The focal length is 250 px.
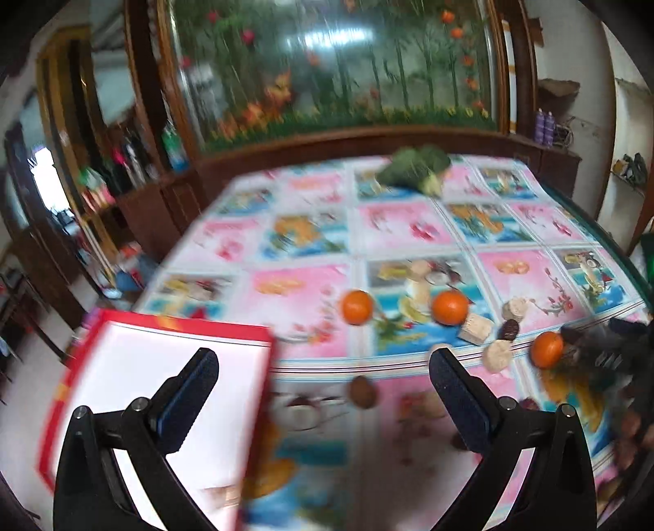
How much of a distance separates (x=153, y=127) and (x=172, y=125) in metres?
0.162

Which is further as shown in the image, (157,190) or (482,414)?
(157,190)

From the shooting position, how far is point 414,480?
12.2 centimetres

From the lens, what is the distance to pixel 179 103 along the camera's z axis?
3.211 ft

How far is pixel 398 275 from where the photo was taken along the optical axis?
27.9cm

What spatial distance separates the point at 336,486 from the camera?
0.425 feet

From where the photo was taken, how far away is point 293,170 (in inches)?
22.58

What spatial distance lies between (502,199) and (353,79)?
106.1 cm

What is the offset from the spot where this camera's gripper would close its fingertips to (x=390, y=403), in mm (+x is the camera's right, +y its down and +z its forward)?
(52, 64, 43)

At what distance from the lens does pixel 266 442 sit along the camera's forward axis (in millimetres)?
161

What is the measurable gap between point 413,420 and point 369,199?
0.370 metres

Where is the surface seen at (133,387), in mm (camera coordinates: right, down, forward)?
(-200, 116, 189)

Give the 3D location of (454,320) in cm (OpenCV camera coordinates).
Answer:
(11.5, 3.9, 20.0)

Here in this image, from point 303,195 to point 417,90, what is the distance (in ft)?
3.648

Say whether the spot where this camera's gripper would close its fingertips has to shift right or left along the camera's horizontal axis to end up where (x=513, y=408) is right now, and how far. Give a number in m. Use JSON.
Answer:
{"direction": "right", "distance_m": 0.064}

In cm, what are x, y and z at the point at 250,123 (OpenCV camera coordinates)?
(-39.1, -81.4, 112.3)

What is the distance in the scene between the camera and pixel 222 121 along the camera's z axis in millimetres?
1128

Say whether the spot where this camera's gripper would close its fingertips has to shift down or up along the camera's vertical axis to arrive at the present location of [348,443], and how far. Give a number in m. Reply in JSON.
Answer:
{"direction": "down", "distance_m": 0.087}

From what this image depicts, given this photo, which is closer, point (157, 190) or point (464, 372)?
point (464, 372)

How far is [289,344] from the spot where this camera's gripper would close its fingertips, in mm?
111

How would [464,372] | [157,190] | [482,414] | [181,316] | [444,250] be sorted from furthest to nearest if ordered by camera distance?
1. [157,190]
2. [444,250]
3. [181,316]
4. [464,372]
5. [482,414]

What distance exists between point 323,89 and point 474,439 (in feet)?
4.596

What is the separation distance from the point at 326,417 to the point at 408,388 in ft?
0.226

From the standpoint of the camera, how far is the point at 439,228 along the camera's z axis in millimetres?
336

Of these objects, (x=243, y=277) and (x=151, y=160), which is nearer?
(x=243, y=277)

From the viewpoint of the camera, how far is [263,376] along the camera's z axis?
0.175m

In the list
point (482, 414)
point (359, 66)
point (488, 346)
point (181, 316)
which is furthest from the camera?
point (359, 66)
